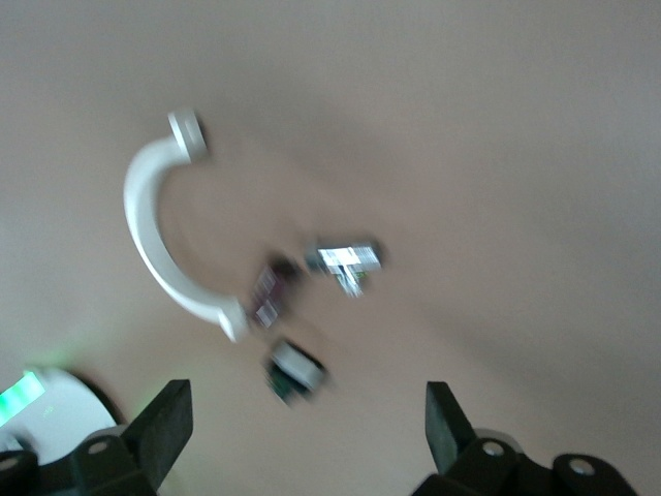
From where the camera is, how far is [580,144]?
0.774 feet

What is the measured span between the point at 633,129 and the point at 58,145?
0.47m

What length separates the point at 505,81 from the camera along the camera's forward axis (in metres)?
0.24

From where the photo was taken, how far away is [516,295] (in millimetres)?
287

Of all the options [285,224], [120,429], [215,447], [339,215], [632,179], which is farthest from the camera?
[215,447]

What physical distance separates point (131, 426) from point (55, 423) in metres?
0.53

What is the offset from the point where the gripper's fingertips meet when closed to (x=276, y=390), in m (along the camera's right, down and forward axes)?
(-0.046, 0.073, 0.228)

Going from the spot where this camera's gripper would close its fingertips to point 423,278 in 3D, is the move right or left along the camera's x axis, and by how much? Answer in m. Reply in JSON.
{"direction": "right", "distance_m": 0.080}

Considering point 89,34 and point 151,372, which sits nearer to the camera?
point 89,34

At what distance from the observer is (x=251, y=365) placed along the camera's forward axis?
1.376ft

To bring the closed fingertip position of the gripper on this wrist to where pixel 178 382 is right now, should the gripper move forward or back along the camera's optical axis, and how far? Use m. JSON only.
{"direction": "back", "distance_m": 0.020}

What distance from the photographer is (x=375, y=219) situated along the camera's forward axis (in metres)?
0.30

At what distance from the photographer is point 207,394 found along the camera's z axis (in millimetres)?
468

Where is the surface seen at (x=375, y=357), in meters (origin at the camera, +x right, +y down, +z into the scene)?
(0.037, 0.093, 0.356)

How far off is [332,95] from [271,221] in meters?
0.12

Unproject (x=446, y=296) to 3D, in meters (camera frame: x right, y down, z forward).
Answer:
(0.087, 0.033, 0.307)

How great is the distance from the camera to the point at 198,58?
0.30 metres

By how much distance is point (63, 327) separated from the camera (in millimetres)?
522

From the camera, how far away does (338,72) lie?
0.27m

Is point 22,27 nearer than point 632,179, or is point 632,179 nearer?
point 632,179

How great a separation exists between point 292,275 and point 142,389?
320mm

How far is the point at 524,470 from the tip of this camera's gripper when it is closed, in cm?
8.7

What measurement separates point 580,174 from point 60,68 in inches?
16.78

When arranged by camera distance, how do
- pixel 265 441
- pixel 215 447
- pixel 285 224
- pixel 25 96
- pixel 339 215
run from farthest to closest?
pixel 215 447 → pixel 265 441 → pixel 25 96 → pixel 285 224 → pixel 339 215

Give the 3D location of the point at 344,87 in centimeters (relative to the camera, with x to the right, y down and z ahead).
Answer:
(0.7, -11.3, 27.3)

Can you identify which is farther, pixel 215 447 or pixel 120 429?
pixel 215 447

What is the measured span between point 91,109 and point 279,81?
195 millimetres
